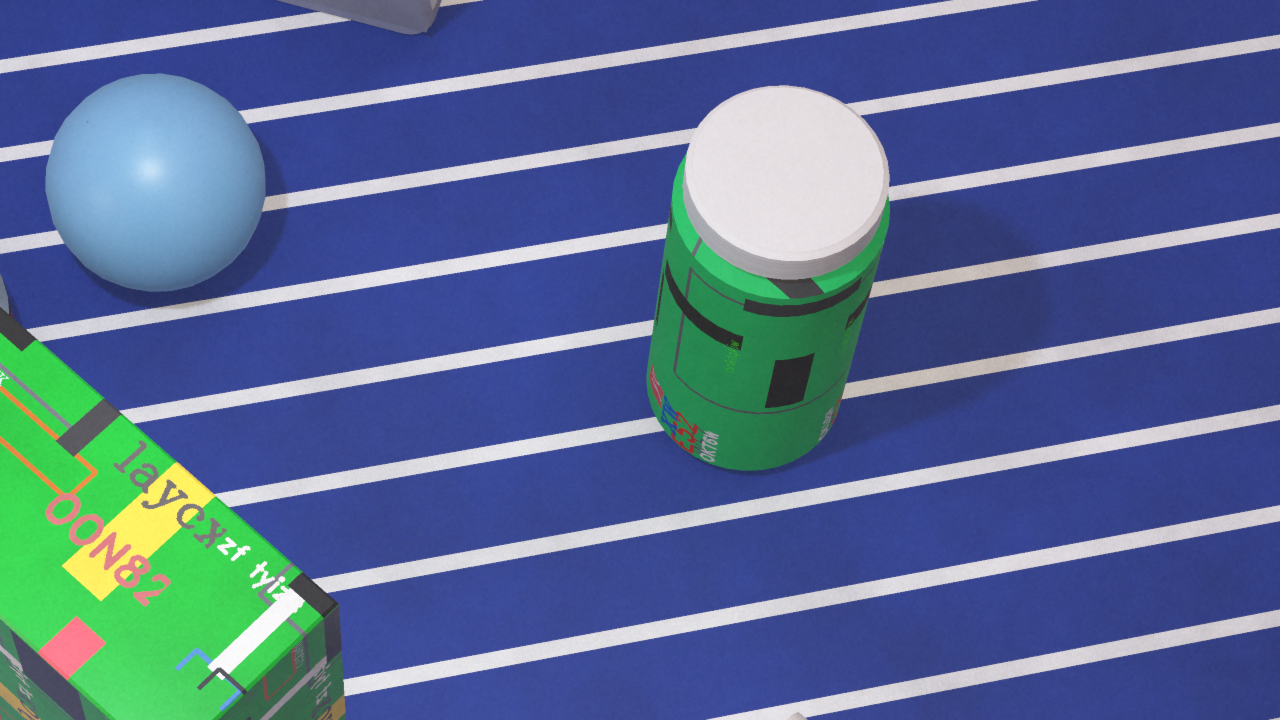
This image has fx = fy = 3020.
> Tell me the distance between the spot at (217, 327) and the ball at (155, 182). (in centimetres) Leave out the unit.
7.1
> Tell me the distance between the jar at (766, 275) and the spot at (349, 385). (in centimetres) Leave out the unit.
18.4
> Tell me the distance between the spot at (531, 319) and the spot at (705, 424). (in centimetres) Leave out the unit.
8.4
